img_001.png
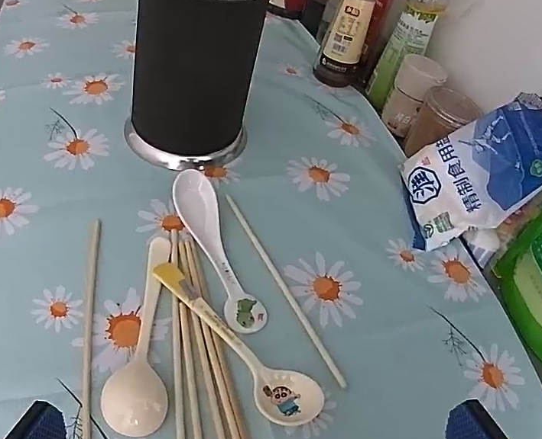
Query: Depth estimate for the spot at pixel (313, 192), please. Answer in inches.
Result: 17.5 inches.
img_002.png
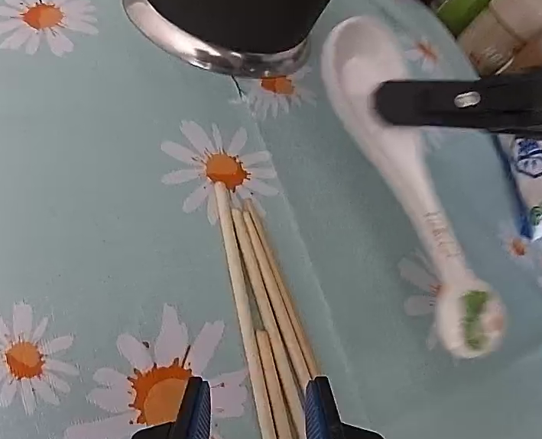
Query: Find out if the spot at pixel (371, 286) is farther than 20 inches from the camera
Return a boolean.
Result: False
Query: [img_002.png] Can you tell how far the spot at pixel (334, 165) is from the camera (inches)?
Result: 9.7 inches.
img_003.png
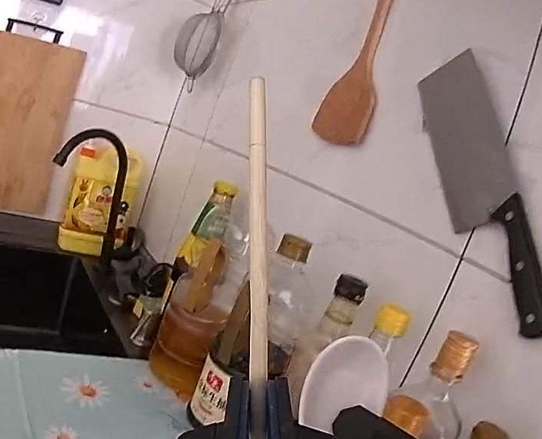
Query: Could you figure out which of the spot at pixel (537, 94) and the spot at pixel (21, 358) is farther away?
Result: The spot at pixel (21, 358).
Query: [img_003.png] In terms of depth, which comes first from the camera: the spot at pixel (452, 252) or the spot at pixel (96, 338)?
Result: The spot at pixel (452, 252).
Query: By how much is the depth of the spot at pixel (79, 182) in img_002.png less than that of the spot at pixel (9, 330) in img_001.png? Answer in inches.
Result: 4.3 inches.
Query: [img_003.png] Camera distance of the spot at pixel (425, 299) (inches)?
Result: 17.9 inches.
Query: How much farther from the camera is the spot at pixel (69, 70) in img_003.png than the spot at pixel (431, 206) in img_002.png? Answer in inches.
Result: 28.1 inches.
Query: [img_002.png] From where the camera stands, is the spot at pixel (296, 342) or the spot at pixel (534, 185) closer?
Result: The spot at pixel (296, 342).
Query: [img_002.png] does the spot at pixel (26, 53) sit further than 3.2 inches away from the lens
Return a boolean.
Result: True
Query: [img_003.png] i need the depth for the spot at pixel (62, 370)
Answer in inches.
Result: 21.4 inches.
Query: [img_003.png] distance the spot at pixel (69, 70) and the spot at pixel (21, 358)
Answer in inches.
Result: 24.6 inches.
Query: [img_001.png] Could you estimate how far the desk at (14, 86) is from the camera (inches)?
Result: 18.7 inches.
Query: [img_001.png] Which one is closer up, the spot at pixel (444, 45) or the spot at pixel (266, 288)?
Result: The spot at pixel (266, 288).
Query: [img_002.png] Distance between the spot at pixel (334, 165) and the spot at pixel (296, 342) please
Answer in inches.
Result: 4.0 inches.
